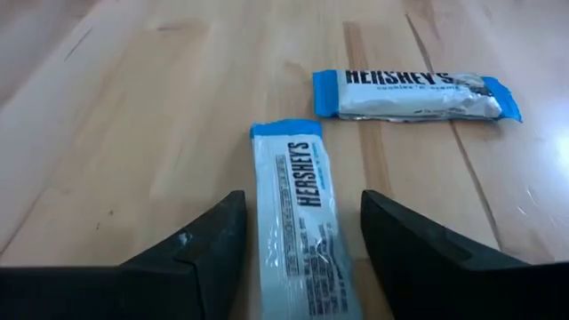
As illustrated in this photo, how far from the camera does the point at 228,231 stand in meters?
0.078

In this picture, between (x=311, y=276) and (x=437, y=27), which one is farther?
(x=437, y=27)

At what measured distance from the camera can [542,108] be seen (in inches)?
5.58

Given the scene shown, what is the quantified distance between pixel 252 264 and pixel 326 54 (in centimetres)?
12.5

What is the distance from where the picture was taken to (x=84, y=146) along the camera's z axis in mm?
130

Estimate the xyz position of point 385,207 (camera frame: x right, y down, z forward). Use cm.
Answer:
(3.2, 1.5, 9.1)

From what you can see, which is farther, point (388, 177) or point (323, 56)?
point (323, 56)

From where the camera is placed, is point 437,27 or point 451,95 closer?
point 451,95

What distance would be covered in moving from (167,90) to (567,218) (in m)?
0.183

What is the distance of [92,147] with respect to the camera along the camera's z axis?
13.0cm

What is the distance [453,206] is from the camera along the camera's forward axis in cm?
11.1

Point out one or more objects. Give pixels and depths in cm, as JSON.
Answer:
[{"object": "bar", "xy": [300, 221], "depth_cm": 9.7}]

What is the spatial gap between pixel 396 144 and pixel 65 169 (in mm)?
144

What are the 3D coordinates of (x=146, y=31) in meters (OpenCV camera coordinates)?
(-0.088, -0.082, 0.186)

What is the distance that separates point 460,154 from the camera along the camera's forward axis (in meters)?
0.126

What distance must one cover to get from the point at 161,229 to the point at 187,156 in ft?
0.110

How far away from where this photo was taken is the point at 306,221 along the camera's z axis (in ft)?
0.318

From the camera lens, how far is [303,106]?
14.4cm
